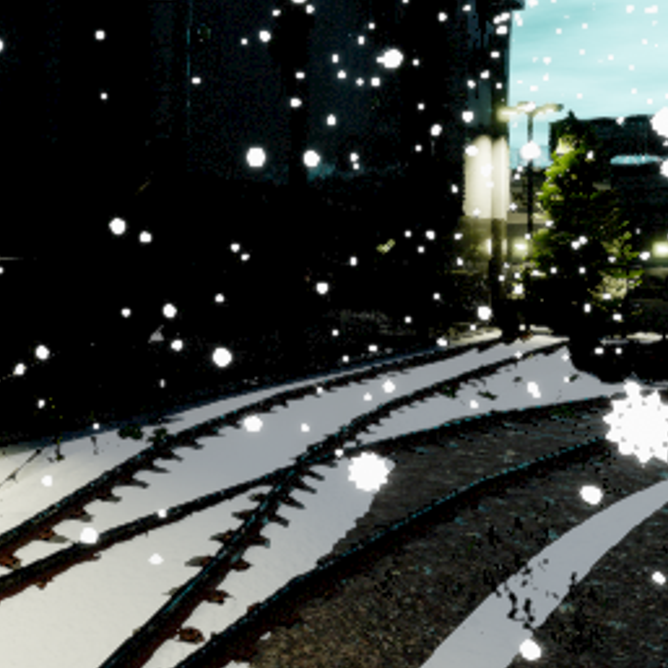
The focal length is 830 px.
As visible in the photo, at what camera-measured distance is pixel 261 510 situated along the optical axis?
9.44m

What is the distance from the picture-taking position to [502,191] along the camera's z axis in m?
40.5

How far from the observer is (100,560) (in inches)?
320

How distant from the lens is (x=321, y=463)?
40.4 feet

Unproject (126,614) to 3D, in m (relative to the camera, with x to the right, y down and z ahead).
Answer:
(-1.78, 2.33, 7.03)

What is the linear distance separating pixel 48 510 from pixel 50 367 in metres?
5.64

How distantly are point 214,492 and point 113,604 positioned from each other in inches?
118

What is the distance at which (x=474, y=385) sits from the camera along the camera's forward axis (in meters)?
22.0

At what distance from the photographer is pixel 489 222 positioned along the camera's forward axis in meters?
40.6

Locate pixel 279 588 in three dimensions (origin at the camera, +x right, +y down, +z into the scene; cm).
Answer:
(-55, 216, 752)

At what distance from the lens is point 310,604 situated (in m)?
7.77

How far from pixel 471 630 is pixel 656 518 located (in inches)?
187

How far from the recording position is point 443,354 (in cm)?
2765

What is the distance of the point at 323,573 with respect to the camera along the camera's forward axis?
8.15 m

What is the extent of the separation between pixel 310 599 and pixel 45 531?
2.83 m

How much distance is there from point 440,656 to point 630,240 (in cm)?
3728

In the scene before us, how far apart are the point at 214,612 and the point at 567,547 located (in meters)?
4.85

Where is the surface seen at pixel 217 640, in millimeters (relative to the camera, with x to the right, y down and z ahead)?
(-929, 2251, 6418)
